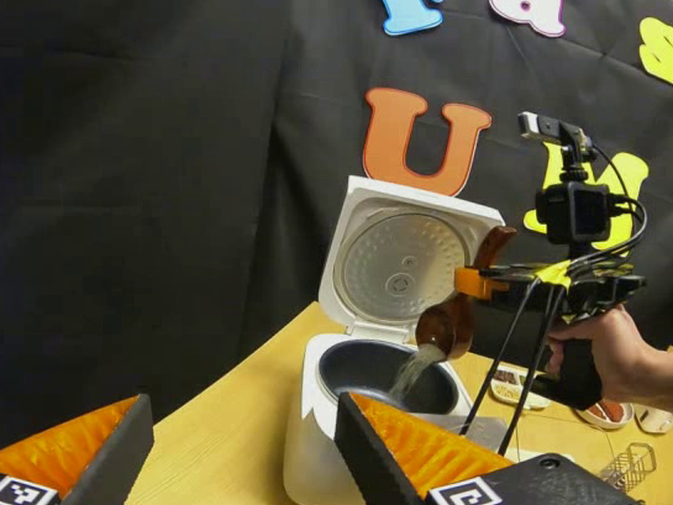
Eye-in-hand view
camera to the surface at [353, 78] distance pls
89.1 centimeters
When you look at this picture and think about how far things are from the camera, which would you say is nearer, the surface at [224, 358] or the surface at [519, 242]?
the surface at [519, 242]
Tell me the distance between the surface at [519, 242] and the surface at [353, 78].
60.2 centimeters
Given the surface at [226, 30] and the surface at [513, 143], return the one closer to the camera.
the surface at [226, 30]
